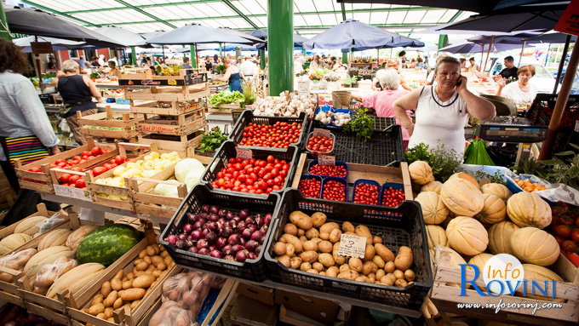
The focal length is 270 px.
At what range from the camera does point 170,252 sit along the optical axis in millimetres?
1790

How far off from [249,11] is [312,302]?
18.1 metres

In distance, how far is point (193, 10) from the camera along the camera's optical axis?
16500mm

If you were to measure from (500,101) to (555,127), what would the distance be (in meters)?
1.00

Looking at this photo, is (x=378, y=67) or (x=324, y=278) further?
(x=378, y=67)

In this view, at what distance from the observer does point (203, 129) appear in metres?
4.60

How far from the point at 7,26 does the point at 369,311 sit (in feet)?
20.7

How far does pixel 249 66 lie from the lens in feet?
35.2

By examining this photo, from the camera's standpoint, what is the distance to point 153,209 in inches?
94.0

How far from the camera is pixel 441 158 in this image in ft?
7.88

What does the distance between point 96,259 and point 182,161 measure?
1153 mm

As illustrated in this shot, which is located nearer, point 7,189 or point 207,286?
point 207,286

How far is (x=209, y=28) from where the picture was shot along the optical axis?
828 cm

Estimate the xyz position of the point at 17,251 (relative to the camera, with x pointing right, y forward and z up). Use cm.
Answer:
(-260, 262, -85)

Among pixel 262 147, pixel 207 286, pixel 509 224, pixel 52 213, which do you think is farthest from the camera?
pixel 52 213

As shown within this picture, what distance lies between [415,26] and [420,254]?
69.1 feet

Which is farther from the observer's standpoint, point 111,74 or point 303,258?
point 111,74

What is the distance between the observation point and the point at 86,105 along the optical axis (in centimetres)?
571

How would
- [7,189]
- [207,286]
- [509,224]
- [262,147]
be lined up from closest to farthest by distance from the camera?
[509,224], [207,286], [262,147], [7,189]

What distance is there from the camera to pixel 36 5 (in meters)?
14.4

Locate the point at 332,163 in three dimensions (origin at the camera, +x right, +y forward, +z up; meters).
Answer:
(0.38, 2.44, -0.01)

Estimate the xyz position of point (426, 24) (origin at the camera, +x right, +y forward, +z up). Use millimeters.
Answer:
(8995, 18031, 9135)

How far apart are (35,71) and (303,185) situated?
18112mm
